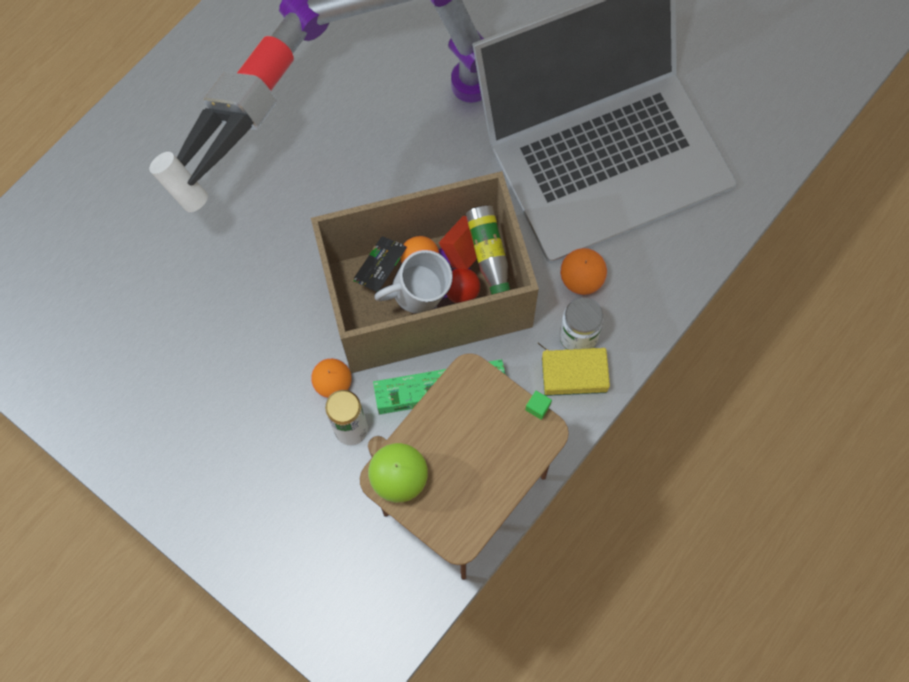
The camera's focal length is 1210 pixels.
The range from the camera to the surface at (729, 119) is 2.1 metres.
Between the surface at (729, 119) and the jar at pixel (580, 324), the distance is 0.5 metres.
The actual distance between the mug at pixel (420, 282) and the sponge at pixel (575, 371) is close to 0.3 metres.
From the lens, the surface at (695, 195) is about 2.0 metres away.
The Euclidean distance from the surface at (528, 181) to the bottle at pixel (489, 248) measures 0.2 metres.
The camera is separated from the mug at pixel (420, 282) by 1.8 metres.
